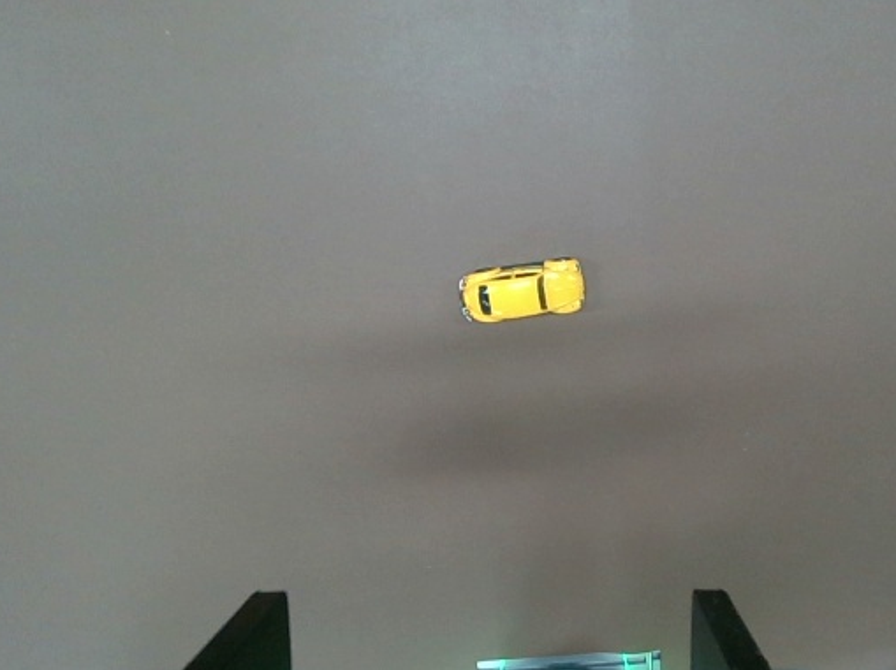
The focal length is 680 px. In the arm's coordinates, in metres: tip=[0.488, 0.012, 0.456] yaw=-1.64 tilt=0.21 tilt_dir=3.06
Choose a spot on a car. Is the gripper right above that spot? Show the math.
Car: at (521, 291)
Spot straight below the gripper: (524, 258)
Offset right in the image ≈ -0.001 m
Offset up in the image ≈ -0.022 m
Image right, in the arm's axes = (cos(yaw), sin(yaw)) = (cos(-1.64), sin(-1.64)) = (-0.069, -0.998)
Image up, in the arm's axes = (-sin(yaw), cos(yaw)) = (0.998, -0.069)
Move = offset right × image right + offset up × image up = -0.001 × (-0.069, -0.998) + (-0.022) × (0.998, -0.069) = (-0.022, 0.003) m
New position = tip + move = (0.488, 0.012) + (-0.022, 0.003) = (0.466, 0.015) m
Distance to move = √((-0.022)² + 0.003²) = 0.022 m
Lined up (within 0.02 m)? 0.022 ≥ 0.02, so no
